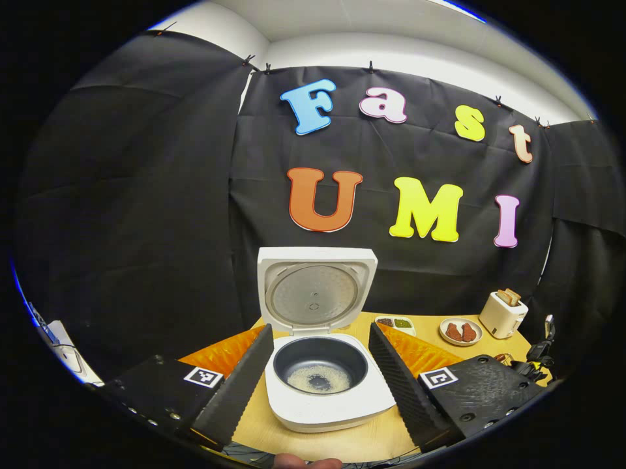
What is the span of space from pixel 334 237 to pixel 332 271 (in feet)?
1.648

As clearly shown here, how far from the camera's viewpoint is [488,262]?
2.351 ft

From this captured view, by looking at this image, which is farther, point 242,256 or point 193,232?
point 242,256

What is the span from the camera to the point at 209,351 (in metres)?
0.093

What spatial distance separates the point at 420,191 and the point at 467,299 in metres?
0.653

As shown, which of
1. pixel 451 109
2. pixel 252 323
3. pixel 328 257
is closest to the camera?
pixel 328 257

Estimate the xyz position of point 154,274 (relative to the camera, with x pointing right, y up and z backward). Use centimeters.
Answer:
(-57.3, -15.6, -56.9)

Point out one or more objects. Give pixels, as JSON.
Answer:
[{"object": "white rice cooker", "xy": [321, 407]}]

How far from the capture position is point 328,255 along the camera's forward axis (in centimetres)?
36.5

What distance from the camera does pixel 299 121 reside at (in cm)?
80.0

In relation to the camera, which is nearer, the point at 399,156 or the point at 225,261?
the point at 399,156

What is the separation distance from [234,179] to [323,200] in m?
0.408

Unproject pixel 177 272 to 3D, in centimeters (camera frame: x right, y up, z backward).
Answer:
(-52.2, -16.0, -66.3)

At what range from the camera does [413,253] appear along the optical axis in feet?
2.706

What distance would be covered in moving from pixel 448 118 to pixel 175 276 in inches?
54.58

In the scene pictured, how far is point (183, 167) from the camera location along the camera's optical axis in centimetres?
62.2

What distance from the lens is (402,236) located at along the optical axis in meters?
0.828

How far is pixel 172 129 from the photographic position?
1.707ft
